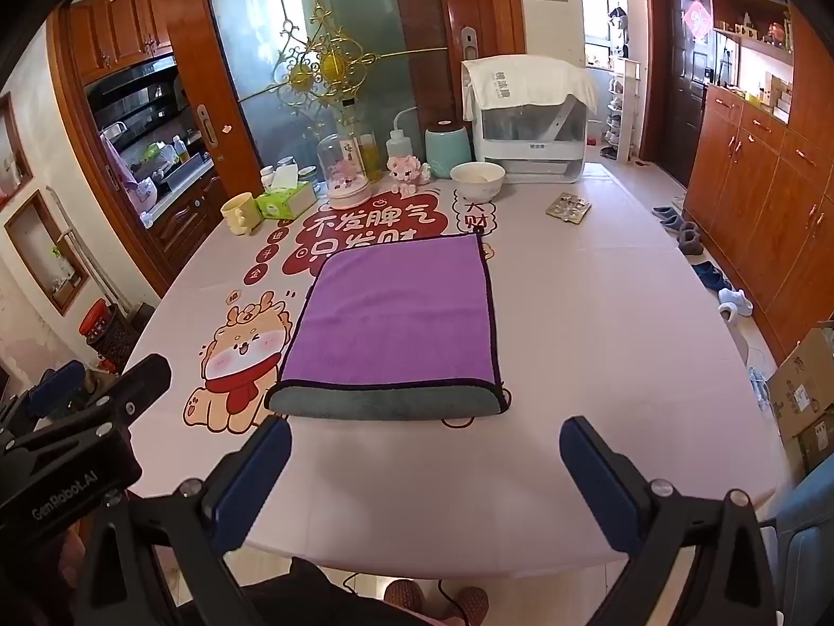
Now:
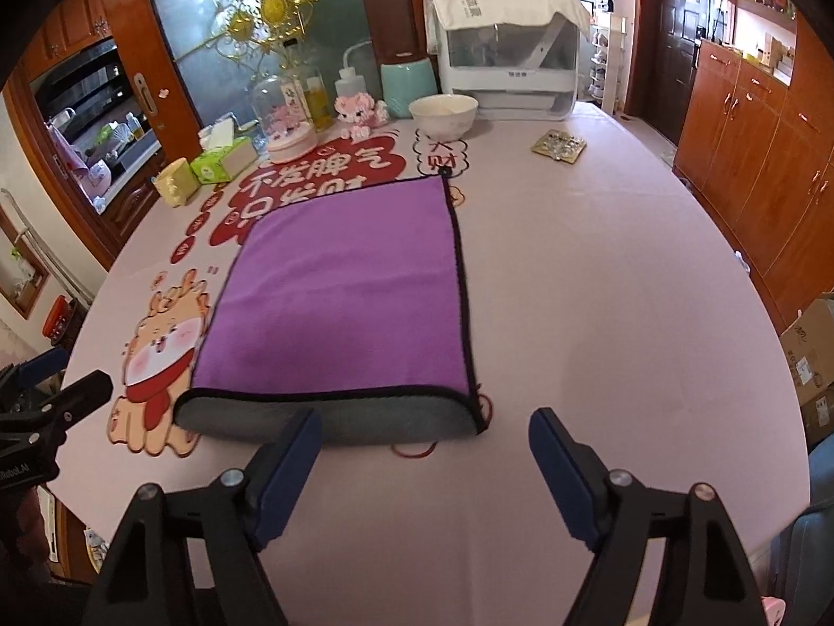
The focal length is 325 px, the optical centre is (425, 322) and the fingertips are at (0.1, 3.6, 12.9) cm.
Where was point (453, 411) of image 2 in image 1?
[486, 396]
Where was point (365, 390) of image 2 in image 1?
[426, 382]
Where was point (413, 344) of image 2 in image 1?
[459, 354]
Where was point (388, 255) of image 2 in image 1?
[439, 294]
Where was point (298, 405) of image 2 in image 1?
[376, 392]
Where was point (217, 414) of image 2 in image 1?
[308, 399]
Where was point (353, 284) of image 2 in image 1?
[415, 312]
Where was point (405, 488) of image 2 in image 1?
[452, 448]
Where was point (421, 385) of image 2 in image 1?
[465, 378]
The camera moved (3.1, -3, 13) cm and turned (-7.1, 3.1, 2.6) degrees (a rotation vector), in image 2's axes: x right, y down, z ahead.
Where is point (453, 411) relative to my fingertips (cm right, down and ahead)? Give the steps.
In image 1: (486, 396)
Lens distortion: small
Without the rotation = (486, 396) rotated by (7.1, -3.1, -2.6) degrees = (469, 352)
Disparity in y = 352 − 411 = -59 px
Pixels from centre = 352 − 322 = 30 px
Depth = (focal length × move down − pixels from centre × move ahead) ÷ disparity = (325 × (-3) − 30 × 13) ÷ (-59) = (-975 − 390) ÷ (-59) = -1365 ÷ (-59) = 23.1 cm
Right of the camera ≈ 2.0 cm
Down from the camera ≈ 6.5 cm
From the fingertips = (right, down, depth) − fingertips = (2.0, 6.5, 23.1) − (0.1, 3.6, 12.9) = (1.9, 2.9, 10.2) cm
Between the fingers? no
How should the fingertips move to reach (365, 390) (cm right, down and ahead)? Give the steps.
In image 1: (426, 382)
Lens distortion: small
Without the rotation = (426, 382) rotated by (7.1, -3.1, -2.6) degrees = (410, 341)
Disparity in y = 341 − 390 = -49 px
Pixels from centre = 341 − 322 = 19 px
Depth = (focal length × move down − pixels from centre × move ahead) ÷ disparity = (325 × (-3) − 19 × 13) ÷ (-49) = (-975 − 247) ÷ (-49) = -1222 ÷ (-49) = 24.9 cm
Right of the camera = (x − centre x) × depth ÷ focal length = (365 − 425) × 24.9 ÷ 325 = -4.6 cm
Down from the camera = (y − centre y) × depth ÷ focal length = (390 − 322) × 24.9 ÷ 325 = 5.2 cm
From the fingertips = (right, down, depth) − fingertips = (-4.6, 5.2, 24.9) − (0.1, 3.6, 12.9) = (-4.7, 1.6, 12.0) cm
Between the fingers? no
